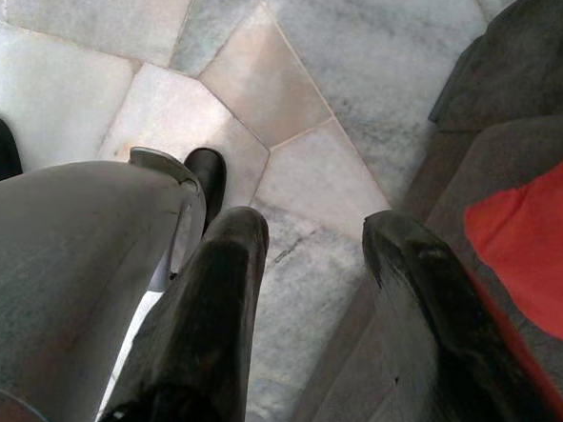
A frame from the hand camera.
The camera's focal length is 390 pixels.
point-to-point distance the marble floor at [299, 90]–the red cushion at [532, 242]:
45.1 cm.
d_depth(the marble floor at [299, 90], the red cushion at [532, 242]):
38.8 cm.
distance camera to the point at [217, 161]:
59.3 cm.
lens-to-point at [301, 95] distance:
59.3 cm.
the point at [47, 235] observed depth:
12.2 cm.
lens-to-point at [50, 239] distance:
12.1 cm.
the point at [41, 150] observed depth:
57.7 cm.
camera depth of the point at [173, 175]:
31.1 cm.
